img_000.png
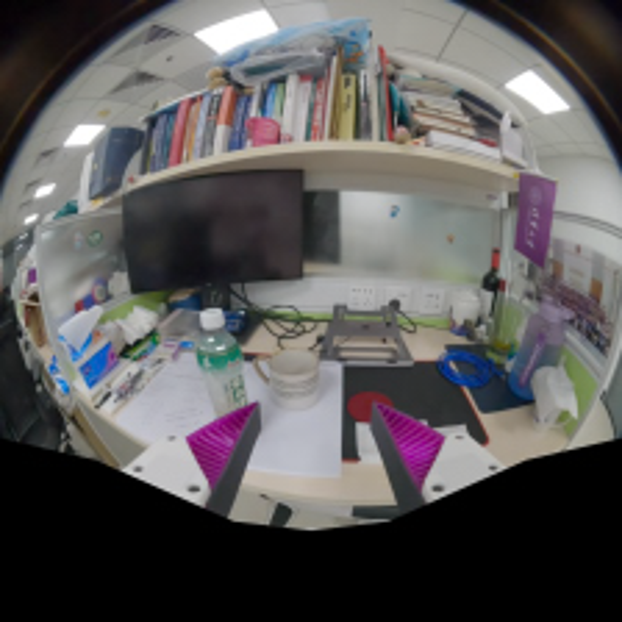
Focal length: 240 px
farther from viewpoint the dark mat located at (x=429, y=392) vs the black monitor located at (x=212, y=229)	the black monitor
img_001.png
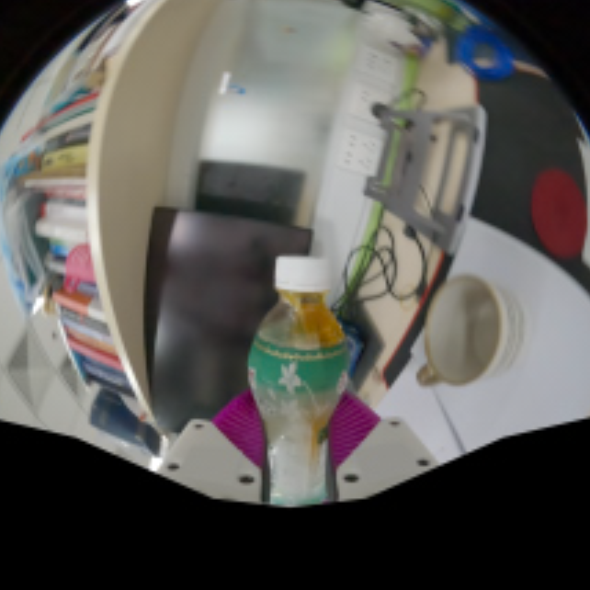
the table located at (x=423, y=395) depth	278 millimetres
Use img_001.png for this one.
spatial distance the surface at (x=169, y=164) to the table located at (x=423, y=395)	606 millimetres
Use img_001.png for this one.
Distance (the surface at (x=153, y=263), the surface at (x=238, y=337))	229 millimetres
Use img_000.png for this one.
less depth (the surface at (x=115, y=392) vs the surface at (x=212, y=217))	the surface at (x=115, y=392)
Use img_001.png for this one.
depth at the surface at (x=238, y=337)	475 millimetres
